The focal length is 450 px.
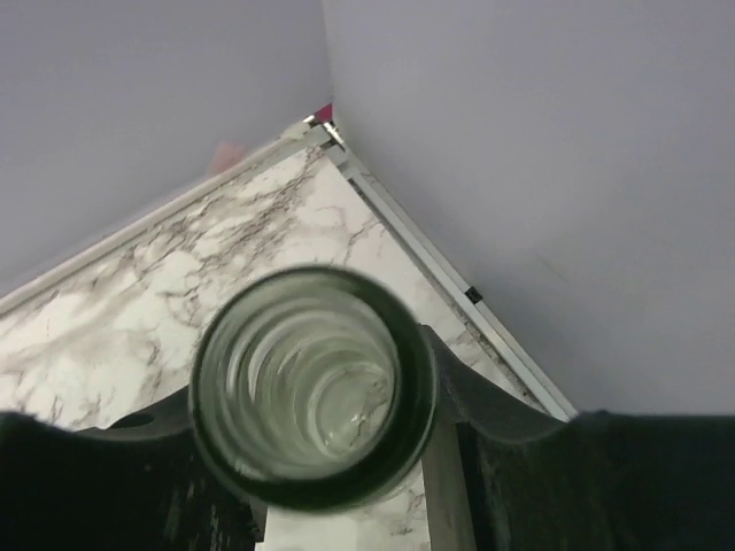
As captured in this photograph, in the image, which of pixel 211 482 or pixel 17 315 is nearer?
pixel 211 482

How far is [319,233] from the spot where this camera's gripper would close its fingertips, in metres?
0.252

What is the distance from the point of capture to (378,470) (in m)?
0.073

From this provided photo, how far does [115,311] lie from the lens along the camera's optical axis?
363mm

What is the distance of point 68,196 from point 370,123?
250mm

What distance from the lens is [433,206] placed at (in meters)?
0.389

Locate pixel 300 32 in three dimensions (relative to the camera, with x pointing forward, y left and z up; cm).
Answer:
(35.7, 5.6, 19.7)

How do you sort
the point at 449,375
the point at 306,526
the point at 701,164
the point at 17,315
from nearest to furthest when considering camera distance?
the point at 449,375
the point at 701,164
the point at 306,526
the point at 17,315

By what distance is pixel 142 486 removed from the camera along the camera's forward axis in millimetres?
54

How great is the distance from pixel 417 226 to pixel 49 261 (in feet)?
1.032

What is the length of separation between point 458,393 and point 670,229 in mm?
168

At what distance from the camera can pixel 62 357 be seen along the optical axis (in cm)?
34.9

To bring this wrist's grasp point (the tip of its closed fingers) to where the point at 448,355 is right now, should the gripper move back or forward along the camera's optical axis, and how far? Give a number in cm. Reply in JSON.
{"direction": "back", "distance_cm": 3.4}

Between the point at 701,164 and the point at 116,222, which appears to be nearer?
the point at 701,164

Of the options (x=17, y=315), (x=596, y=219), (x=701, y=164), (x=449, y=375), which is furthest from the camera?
(x=17, y=315)

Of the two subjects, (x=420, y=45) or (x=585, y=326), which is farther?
(x=585, y=326)

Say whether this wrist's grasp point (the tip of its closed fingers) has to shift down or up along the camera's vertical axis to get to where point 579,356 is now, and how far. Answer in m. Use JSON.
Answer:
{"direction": "down", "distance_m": 0.037}

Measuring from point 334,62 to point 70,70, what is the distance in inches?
7.98

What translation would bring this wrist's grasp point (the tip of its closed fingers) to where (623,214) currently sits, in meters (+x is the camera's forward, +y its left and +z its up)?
(0.070, -0.129, 0.051)

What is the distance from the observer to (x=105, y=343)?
354mm

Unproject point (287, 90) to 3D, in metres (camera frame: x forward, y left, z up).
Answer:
(0.396, 0.074, 0.167)

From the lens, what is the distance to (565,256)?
276 mm

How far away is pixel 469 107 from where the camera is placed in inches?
10.67

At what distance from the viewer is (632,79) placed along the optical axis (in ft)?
0.576

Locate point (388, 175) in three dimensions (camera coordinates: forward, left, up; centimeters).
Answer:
(42.0, -1.7, 9.7)

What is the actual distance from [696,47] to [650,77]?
0.019 meters

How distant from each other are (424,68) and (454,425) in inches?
10.32
